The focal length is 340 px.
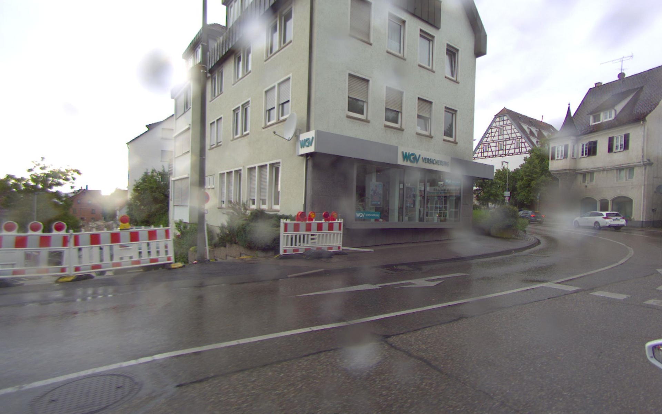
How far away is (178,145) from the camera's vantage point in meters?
23.5

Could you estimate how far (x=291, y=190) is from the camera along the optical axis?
12300 mm

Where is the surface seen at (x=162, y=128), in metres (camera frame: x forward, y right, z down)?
(43.22, -21.81, -9.85)

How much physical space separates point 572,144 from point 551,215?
8078 millimetres

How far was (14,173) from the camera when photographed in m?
39.1

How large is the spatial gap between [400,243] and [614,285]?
7.19 metres

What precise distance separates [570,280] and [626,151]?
33.0 meters

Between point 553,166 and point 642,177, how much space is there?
8.77 m

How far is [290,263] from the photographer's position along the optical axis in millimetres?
10062

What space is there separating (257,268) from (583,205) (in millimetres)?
39635

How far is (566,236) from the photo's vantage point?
3842 centimetres

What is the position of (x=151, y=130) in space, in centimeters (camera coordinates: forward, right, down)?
(4273, -2287, -960)

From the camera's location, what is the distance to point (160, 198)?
34.4 metres

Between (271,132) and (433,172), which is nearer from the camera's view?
(271,132)

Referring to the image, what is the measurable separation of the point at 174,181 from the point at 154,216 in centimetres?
1218

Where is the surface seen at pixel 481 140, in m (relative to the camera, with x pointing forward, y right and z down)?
(69.34, 30.16, -13.51)

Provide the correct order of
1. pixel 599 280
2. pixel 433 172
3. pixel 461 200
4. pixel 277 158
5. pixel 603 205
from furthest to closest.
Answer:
pixel 603 205 > pixel 461 200 > pixel 433 172 > pixel 277 158 > pixel 599 280

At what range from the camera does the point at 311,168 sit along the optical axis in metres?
11.1

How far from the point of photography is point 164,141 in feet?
142

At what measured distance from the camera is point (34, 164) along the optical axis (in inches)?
1574

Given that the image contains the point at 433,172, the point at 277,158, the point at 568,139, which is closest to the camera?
the point at 277,158

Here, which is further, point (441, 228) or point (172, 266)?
point (441, 228)

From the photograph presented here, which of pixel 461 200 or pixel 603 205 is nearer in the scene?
pixel 461 200
